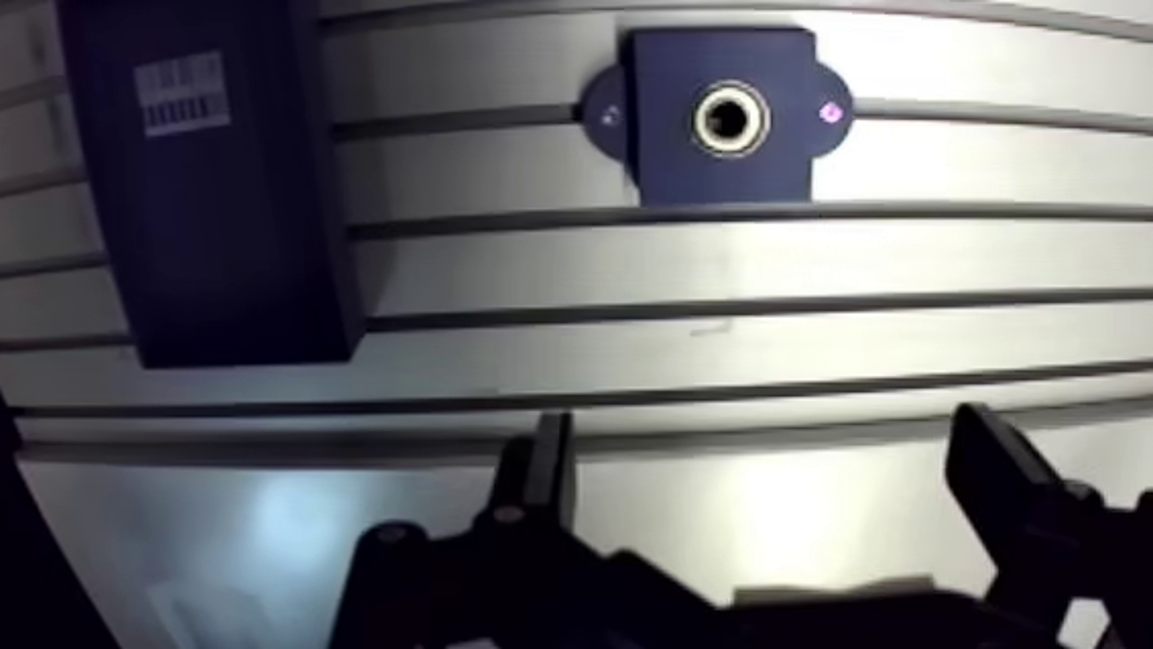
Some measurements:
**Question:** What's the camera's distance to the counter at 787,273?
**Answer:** 37.4 centimeters

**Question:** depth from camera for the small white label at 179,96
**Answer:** 31.2 centimeters

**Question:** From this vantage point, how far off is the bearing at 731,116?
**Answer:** 31.5 centimeters

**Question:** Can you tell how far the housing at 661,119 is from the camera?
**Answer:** 31.2 centimeters

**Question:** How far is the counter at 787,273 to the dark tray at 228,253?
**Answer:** 27.8 centimeters

